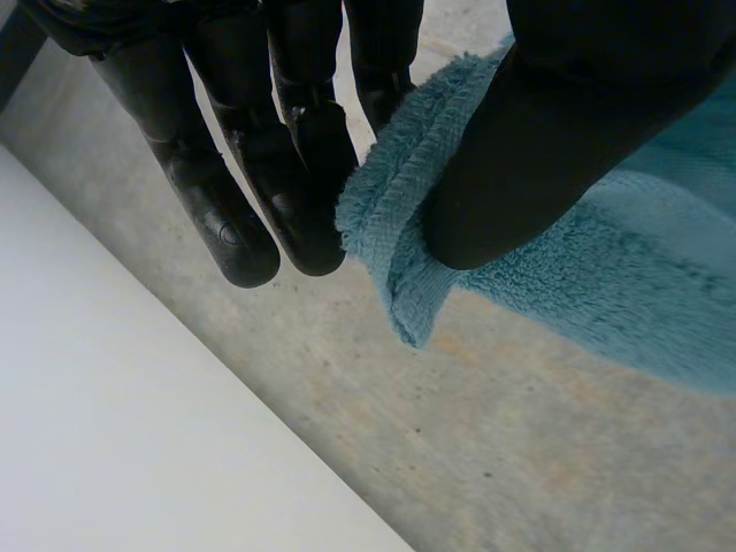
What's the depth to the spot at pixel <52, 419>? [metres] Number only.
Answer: 0.520
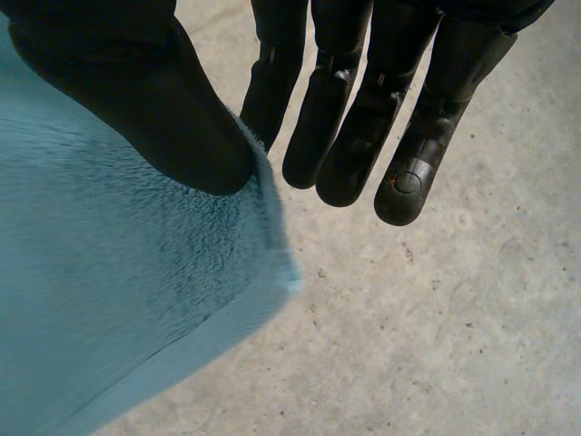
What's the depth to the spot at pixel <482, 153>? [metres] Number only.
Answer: 0.693
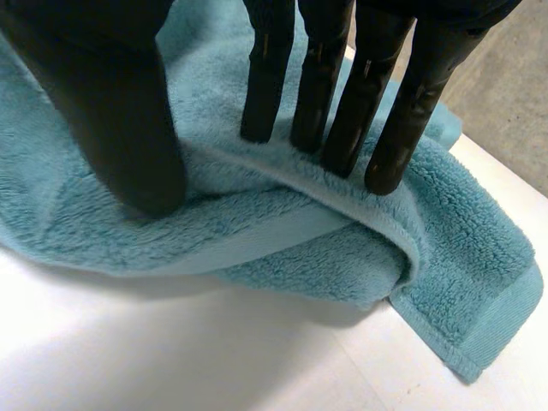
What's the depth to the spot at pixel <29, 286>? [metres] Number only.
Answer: 0.206
